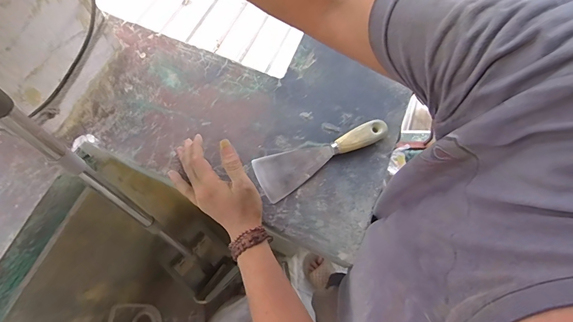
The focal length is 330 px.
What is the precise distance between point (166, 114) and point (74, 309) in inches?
20.69

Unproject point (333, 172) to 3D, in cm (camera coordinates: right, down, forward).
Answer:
(6.7, 1.6, 48.8)

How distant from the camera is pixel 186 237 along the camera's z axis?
999mm

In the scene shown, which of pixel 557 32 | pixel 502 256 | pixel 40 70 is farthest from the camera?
pixel 40 70

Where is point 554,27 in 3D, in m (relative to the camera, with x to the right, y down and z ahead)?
(0.149, -0.074, 0.189)

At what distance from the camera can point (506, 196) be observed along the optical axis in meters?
0.214

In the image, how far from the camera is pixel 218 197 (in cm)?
41.2

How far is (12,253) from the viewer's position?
1.430 ft

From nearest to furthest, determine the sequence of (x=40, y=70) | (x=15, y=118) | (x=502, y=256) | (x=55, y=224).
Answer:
(x=502, y=256)
(x=15, y=118)
(x=40, y=70)
(x=55, y=224)

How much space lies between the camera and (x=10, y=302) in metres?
0.470

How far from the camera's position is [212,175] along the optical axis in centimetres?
42.0

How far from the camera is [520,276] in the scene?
0.198 m

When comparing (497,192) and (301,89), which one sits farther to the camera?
(301,89)

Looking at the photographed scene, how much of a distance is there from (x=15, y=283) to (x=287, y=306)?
1.274 ft

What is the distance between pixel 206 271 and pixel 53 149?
2.408ft

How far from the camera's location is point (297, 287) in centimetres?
130.8

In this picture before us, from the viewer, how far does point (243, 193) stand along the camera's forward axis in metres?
0.403

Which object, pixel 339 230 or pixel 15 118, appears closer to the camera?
pixel 15 118

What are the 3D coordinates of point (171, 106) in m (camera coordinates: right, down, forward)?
(-0.175, -0.082, 0.499)

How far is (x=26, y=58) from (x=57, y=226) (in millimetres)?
248

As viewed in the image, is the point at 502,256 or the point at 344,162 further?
the point at 344,162

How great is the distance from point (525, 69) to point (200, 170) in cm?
34.2

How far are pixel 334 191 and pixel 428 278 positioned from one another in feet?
0.733
